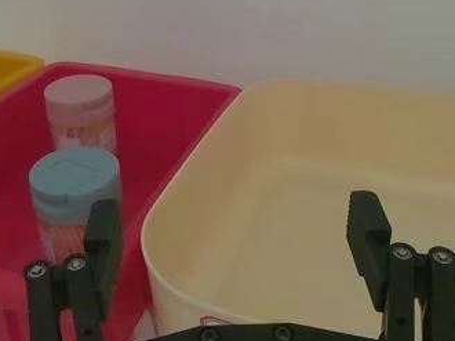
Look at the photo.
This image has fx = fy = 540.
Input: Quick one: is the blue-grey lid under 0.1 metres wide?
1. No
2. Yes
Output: 2
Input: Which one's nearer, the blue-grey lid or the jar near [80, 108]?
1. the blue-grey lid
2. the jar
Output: 1
